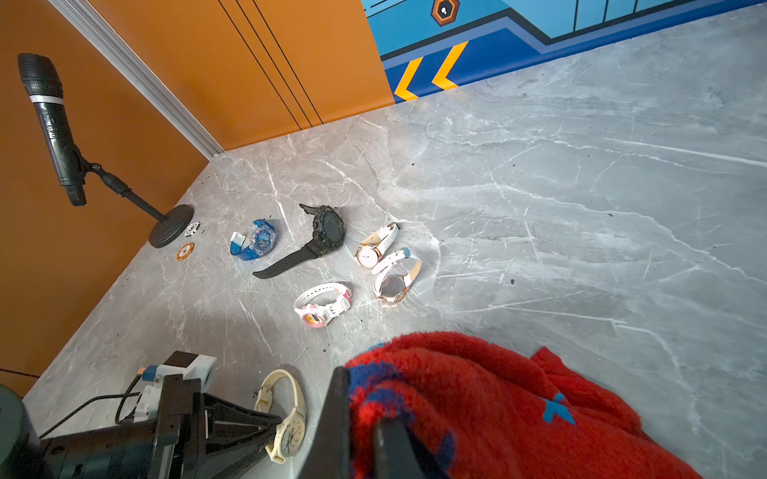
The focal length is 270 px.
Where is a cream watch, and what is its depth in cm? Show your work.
Location: (371, 250)
Opposite edges: (360, 264), (393, 222)
Apparent span = √((393 − 360)² + (264 − 222)²) = 53 px
True span ≈ 6.7 cm
Depth = focal length × true span ÷ apparent span = 270 × 6.7 ÷ 53 = 34.1 cm
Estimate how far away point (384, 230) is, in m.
0.356
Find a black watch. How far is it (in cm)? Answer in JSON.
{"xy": [328, 233], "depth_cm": 35.9}
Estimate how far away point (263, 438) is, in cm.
24.4
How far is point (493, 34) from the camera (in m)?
0.461
